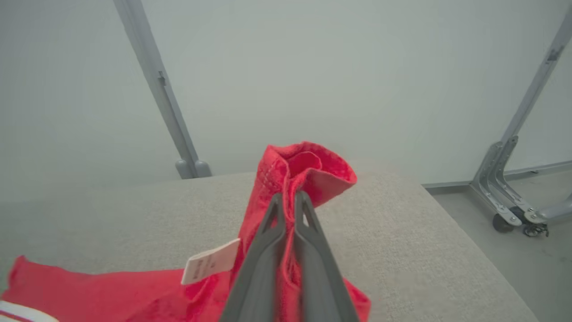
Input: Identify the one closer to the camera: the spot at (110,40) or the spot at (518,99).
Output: The spot at (110,40).
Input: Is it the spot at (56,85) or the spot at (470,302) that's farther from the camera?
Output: The spot at (56,85).
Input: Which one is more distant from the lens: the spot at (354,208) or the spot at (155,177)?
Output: The spot at (155,177).
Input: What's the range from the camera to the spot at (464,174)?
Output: 77.0 centimetres.
